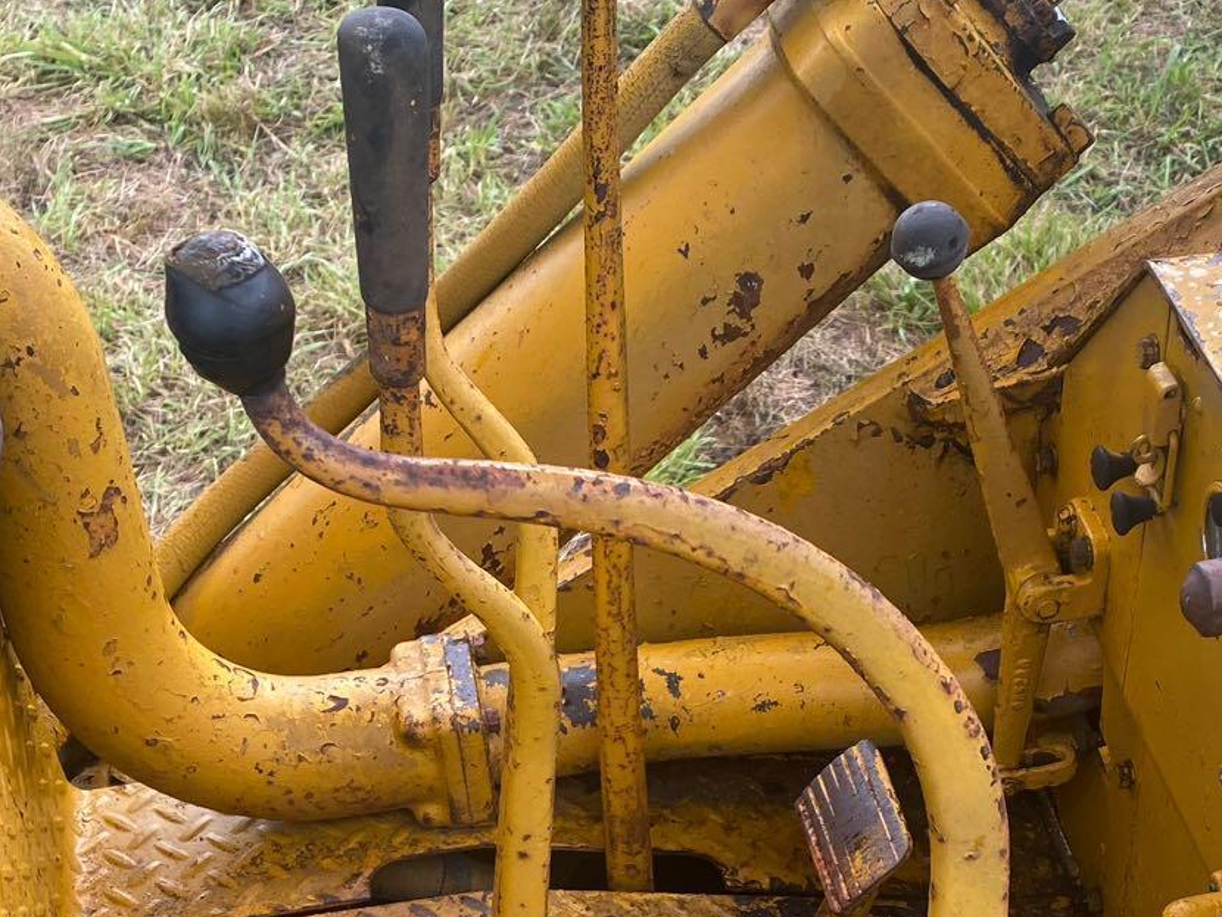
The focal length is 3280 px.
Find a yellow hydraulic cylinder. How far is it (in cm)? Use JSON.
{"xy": [677, 293], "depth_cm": 232.7}
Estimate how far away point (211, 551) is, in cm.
238.7
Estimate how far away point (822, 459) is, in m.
2.470
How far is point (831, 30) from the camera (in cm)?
224.2
